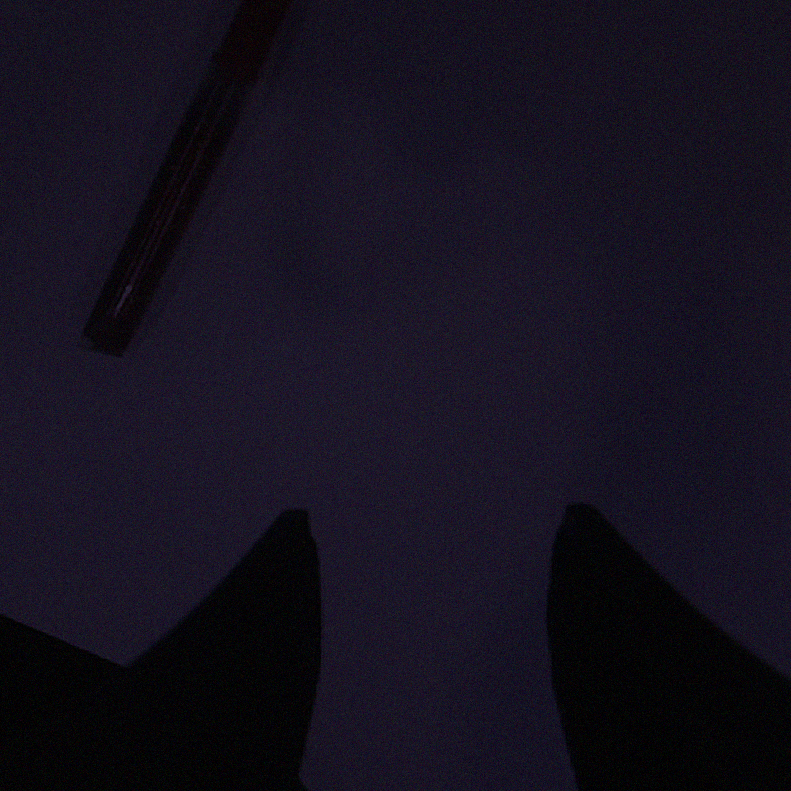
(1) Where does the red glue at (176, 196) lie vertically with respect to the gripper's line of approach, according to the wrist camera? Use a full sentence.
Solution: To line the gripper up with the red glue at (176, 196) in its own frame, it must move 1.5 cm up.
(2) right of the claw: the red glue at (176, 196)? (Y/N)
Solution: N
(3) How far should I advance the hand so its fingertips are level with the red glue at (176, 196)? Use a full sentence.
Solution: Moving straight along its axis, the tool tip reaches the level of the red glue at (176, 196) after 14.9 cm.
